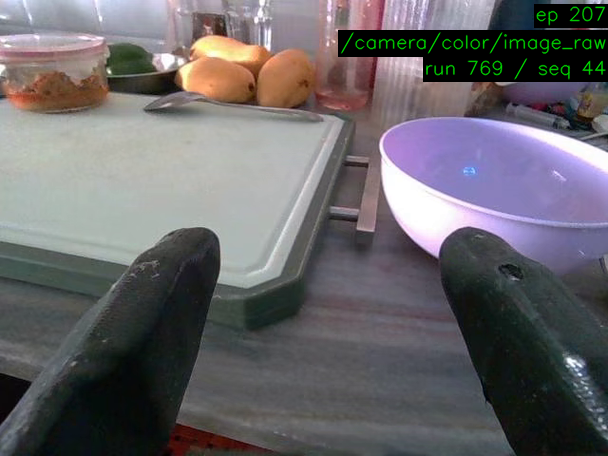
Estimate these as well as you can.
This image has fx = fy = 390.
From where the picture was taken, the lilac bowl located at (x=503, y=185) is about 25.8 cm away.
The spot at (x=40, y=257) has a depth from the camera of 19.4 cm.
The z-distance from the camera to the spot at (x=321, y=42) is 46.9 cm.
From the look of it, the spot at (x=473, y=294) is 8.1 cm from the camera.
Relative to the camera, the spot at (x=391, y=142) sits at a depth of 24.1 cm.
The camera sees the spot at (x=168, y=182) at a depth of 26.3 cm.
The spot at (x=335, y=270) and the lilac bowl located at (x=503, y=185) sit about 13.2 cm from each other.
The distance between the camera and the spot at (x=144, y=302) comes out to 6.4 cm.
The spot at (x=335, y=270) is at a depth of 22.4 cm.
